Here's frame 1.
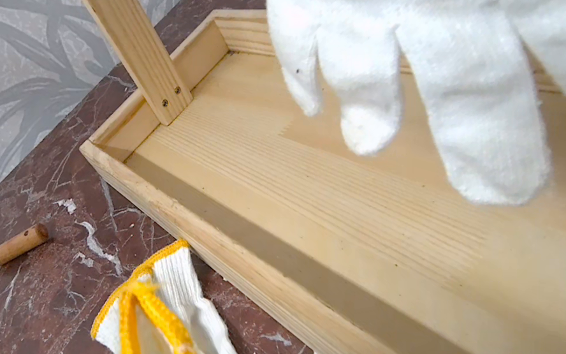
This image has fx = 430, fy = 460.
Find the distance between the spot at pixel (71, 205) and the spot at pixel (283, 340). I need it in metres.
around 0.331 m
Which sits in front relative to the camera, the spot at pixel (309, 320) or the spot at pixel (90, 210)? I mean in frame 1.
the spot at pixel (309, 320)
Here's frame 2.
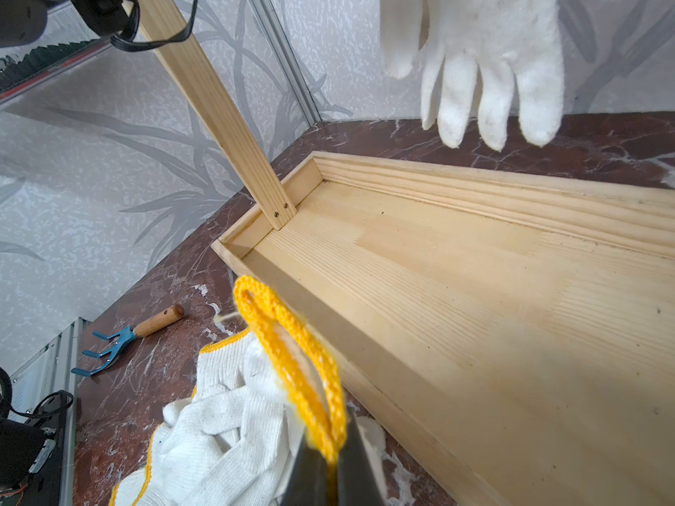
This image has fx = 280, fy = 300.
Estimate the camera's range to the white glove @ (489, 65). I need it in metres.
around 0.176 m
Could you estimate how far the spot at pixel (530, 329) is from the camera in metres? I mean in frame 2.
around 0.227 m
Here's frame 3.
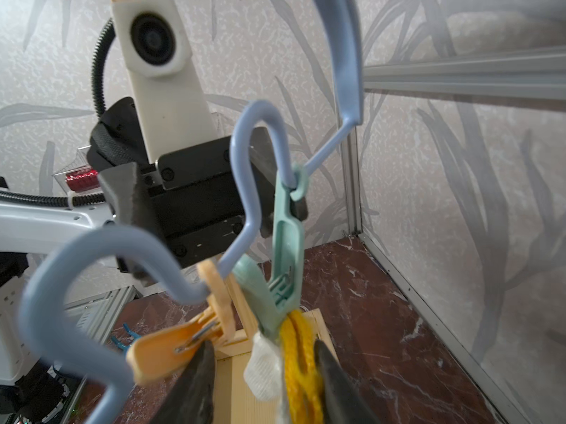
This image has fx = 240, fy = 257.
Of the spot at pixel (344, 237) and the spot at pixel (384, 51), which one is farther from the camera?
the spot at pixel (344, 237)
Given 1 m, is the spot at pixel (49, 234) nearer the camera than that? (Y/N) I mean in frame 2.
Y
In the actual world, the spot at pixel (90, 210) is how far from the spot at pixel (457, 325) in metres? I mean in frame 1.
around 0.374 m
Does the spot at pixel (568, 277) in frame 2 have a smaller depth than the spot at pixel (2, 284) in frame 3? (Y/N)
Y
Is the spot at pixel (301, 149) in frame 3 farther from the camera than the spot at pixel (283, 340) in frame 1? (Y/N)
Y
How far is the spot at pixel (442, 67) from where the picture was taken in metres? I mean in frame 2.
around 0.190 m
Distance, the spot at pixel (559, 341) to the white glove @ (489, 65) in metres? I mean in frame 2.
around 0.185 m
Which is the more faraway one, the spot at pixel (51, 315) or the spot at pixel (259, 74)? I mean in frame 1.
the spot at pixel (259, 74)
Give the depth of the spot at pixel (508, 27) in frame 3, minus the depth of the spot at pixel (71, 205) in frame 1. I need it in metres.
-0.237 m
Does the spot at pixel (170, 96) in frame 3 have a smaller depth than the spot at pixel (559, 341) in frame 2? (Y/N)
Y
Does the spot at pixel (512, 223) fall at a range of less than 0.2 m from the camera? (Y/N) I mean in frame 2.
N
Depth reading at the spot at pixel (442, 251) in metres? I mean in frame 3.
around 0.432 m
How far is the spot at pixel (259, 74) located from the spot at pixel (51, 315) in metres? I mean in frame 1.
around 0.330 m
